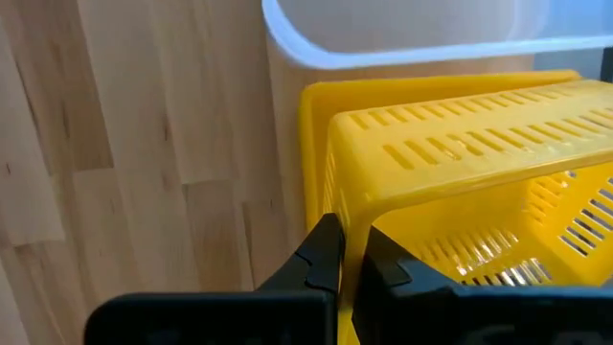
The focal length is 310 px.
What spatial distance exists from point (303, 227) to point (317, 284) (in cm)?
21.4

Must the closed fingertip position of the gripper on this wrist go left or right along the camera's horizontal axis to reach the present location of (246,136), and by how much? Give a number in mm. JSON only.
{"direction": "left", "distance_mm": 62}

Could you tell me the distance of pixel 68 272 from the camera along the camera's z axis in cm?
23.6

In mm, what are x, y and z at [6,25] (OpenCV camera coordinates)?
(-193, -94, 195)

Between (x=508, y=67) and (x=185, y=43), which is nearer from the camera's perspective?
(x=185, y=43)

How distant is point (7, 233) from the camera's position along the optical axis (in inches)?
8.69

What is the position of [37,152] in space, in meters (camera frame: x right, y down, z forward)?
(-0.191, -0.015, 0.214)

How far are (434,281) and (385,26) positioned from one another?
227 millimetres

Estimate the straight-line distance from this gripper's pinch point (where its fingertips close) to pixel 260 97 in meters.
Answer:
0.16

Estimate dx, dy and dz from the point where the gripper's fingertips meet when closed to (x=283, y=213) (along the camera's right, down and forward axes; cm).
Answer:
(-3.5, 1.5, 15.6)

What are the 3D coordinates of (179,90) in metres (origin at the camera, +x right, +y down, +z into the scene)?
(-0.097, -0.061, 0.225)

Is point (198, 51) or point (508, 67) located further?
point (508, 67)

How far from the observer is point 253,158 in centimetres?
24.8

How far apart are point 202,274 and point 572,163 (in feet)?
0.84

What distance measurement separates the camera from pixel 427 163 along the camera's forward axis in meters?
0.09

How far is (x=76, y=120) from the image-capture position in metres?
0.21

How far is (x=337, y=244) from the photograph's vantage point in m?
0.08

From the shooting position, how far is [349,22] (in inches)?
9.32

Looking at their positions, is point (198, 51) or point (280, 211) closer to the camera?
point (198, 51)

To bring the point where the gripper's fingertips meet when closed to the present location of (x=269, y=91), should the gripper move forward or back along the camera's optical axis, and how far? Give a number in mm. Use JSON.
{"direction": "forward", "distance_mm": 131}

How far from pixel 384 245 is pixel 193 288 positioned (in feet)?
0.77

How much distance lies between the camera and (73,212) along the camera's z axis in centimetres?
22.7

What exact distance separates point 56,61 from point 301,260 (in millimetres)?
235

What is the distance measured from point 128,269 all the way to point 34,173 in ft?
0.32

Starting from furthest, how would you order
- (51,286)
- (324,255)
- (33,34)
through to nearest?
(51,286) → (33,34) → (324,255)

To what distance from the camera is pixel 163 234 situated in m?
0.25

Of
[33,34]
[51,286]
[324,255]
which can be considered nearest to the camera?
[324,255]
